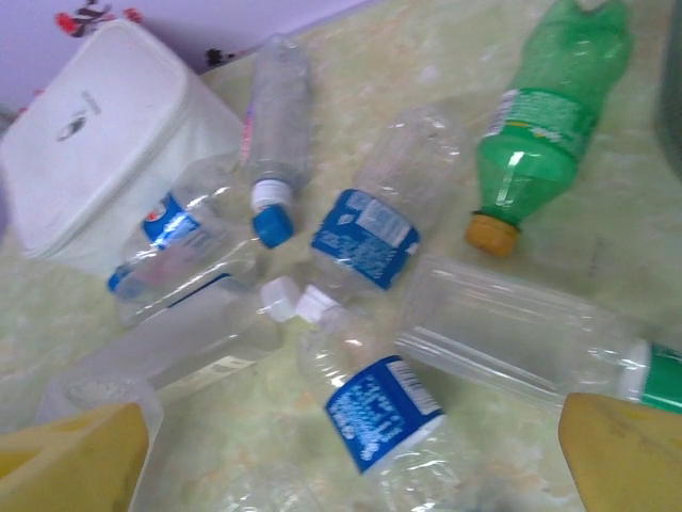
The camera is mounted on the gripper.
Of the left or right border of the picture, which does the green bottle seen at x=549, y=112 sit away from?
left

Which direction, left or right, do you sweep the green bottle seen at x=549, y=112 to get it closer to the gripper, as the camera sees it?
left

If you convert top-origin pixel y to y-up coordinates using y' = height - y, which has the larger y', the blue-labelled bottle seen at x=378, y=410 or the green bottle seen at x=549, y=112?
the green bottle

